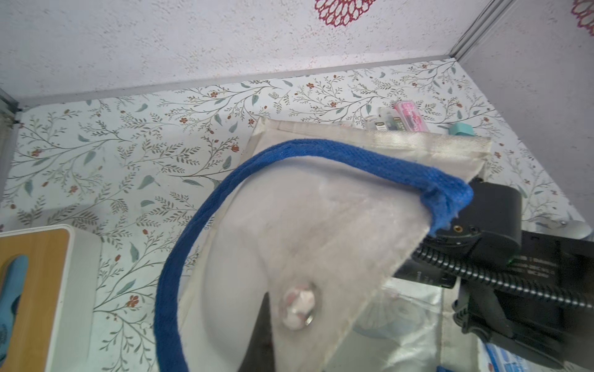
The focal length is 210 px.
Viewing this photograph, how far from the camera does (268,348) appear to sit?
6.3 centimetres

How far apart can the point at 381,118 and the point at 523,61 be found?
446 millimetres

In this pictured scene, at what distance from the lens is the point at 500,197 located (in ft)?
0.39

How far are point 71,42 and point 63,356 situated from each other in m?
0.46

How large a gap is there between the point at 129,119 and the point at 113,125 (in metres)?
0.03

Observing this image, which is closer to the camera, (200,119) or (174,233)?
(174,233)

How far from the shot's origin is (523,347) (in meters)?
0.13

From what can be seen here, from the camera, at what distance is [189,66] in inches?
18.46

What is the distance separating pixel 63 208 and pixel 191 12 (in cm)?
39.0

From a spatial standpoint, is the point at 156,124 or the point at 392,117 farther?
the point at 392,117

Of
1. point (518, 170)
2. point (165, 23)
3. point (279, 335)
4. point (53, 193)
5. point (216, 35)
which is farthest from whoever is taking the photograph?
point (518, 170)

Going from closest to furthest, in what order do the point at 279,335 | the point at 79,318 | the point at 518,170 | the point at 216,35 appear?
1. the point at 279,335
2. the point at 79,318
3. the point at 216,35
4. the point at 518,170

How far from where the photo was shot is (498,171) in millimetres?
477

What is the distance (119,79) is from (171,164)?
0.752ft

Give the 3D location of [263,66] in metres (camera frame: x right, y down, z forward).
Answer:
(-0.051, -0.280, 0.526)

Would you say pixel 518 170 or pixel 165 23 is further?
pixel 518 170

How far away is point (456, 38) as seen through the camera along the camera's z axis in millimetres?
638

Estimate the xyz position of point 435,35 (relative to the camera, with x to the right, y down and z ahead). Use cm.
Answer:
(44.8, -40.6, 60.5)

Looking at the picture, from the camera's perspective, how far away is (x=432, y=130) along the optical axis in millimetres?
504

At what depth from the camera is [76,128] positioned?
40.0 centimetres

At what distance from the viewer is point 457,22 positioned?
58.7 cm

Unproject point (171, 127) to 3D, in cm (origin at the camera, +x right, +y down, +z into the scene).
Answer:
(-22.8, -10.8, 42.4)

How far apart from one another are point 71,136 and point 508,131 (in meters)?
0.99
